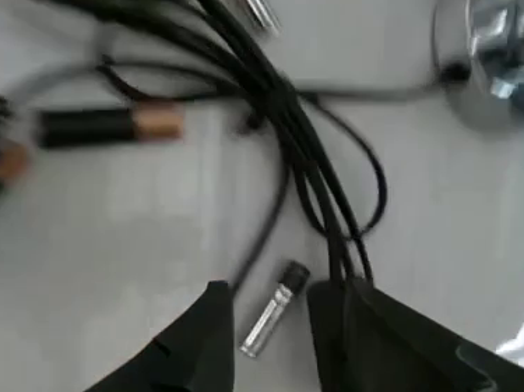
Hey, how wide's the black-and-copper Duracell battery near <71, 129>?
Roughly 1.2 cm.

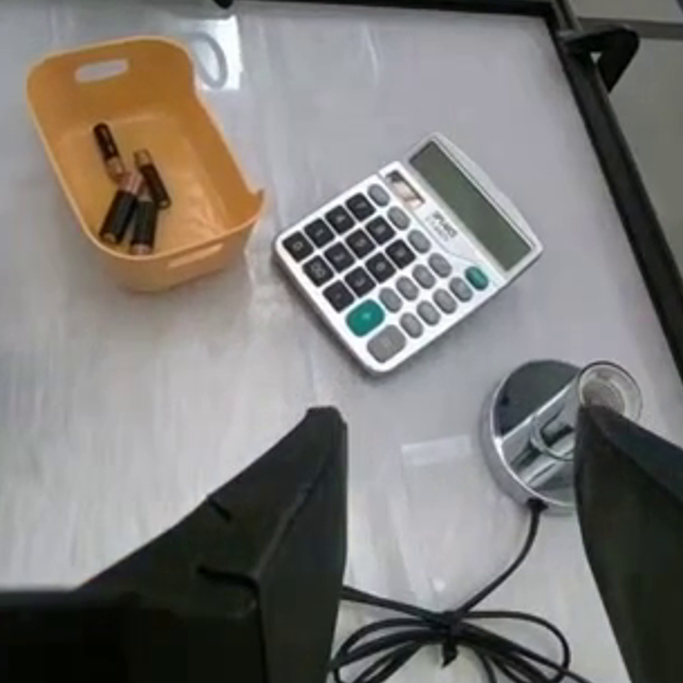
Hey, how wide's the yellow container?
Roughly 10.4 cm.

